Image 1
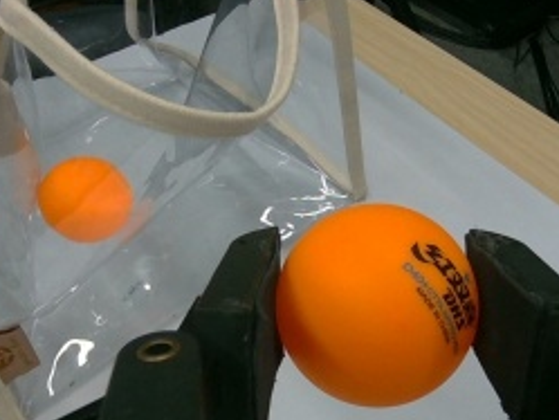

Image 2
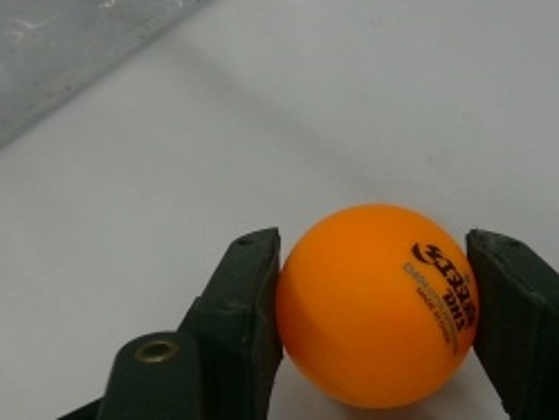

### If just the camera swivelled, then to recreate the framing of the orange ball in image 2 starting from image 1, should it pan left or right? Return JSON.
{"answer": "left"}

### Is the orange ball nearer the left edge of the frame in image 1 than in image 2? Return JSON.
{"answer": "yes"}

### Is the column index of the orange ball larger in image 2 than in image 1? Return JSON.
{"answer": "yes"}

